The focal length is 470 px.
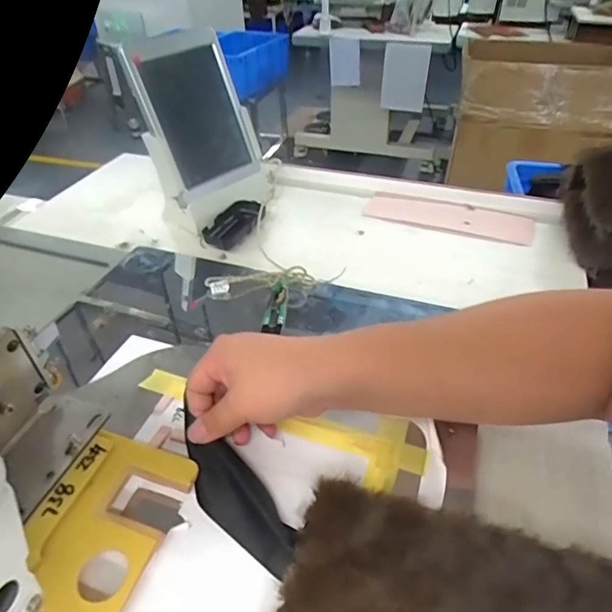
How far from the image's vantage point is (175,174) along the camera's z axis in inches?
25.45

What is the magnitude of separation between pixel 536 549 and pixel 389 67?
8.041ft

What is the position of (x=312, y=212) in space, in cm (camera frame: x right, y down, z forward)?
(1.1, -15.0, 75.6)

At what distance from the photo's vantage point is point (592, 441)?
0.409 metres

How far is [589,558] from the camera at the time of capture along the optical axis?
13.18 inches

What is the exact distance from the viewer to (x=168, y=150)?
0.629 metres

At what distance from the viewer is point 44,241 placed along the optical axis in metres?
0.676

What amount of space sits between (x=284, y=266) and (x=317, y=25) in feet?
7.068

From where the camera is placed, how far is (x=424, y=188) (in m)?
0.746

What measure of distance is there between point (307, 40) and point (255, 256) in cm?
189.9

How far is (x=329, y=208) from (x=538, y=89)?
4.273ft

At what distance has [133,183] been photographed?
0.804 metres

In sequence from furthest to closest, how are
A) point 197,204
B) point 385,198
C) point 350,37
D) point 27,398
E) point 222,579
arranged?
point 350,37 > point 385,198 > point 197,204 > point 27,398 > point 222,579

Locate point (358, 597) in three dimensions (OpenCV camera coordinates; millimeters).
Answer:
(33, 183, 296)

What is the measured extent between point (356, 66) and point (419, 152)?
23.19 inches

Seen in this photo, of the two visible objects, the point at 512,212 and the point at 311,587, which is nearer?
the point at 311,587

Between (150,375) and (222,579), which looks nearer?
(222,579)

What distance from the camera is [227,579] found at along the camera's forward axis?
12.91 inches

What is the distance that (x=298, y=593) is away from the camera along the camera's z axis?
295 mm

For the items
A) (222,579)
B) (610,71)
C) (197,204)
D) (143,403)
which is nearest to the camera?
(222,579)

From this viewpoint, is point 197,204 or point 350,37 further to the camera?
point 350,37

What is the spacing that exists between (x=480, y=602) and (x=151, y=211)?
26.36 inches

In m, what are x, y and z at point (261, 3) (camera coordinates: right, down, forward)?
(-0.235, -1.591, 2.477)
